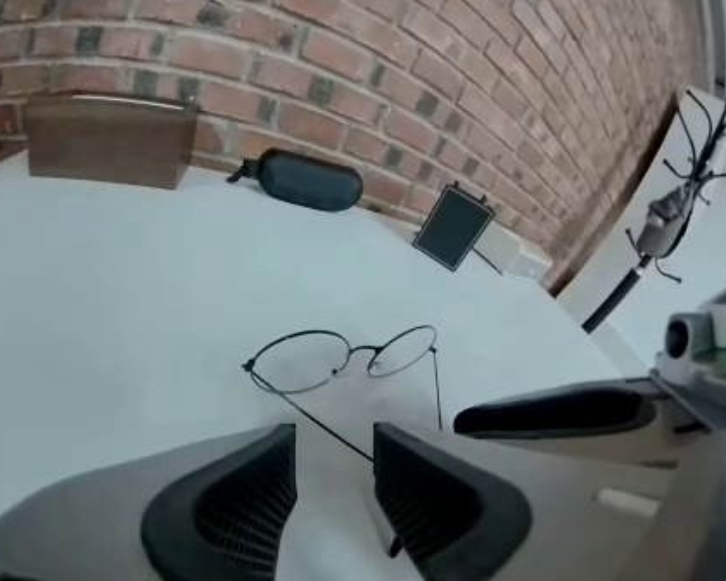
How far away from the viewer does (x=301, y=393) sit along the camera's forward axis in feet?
0.500

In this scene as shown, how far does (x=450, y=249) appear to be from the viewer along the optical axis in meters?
0.424

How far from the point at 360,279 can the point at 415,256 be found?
16.2cm

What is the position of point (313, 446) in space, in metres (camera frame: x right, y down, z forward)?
(-0.026, 0.087, 0.130)

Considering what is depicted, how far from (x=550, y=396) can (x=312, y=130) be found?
0.459 metres

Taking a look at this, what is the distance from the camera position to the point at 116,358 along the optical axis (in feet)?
0.352

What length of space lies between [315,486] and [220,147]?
0.452 m

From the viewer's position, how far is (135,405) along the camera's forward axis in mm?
98

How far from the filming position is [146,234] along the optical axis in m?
0.188

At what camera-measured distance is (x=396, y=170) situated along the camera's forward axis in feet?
1.644

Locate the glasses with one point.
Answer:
(344, 358)

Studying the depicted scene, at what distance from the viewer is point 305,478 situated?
0.114 m

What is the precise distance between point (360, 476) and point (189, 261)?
0.203 meters

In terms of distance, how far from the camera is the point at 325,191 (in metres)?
0.369

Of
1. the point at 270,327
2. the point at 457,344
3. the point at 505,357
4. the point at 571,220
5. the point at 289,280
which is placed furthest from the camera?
the point at 571,220

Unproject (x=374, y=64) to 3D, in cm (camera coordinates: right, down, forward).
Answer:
(2.6, -36.7, 35.2)

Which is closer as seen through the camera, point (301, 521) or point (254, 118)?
point (301, 521)

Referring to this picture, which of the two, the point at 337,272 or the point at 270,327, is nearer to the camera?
the point at 270,327
